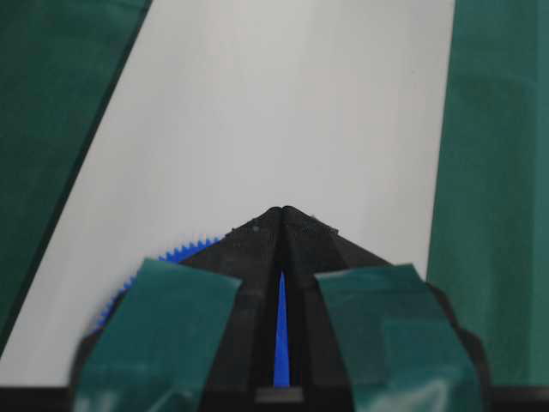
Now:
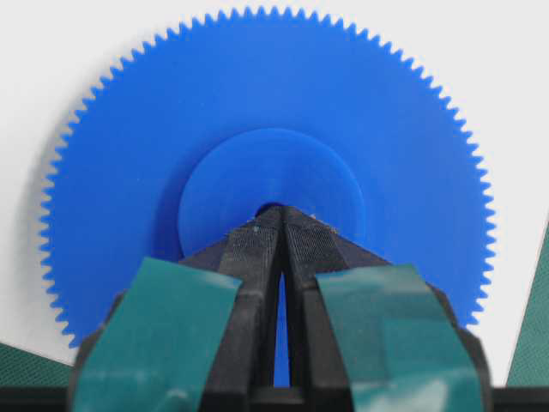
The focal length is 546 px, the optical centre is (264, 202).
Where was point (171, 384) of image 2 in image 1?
on the gripper
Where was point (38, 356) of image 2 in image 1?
out of view
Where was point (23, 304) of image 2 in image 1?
out of view
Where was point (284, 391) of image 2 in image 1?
on the gripper
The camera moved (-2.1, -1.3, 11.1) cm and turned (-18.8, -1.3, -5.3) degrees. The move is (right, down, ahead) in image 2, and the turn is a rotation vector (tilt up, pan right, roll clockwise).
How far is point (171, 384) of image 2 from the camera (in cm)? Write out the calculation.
Match in image 1: it moves with the camera, so can't triangulate
Depth ≈ 6.5 cm
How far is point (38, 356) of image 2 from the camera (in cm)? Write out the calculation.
Match in image 1: out of view, so can't triangulate
Depth ≈ 20.3 cm
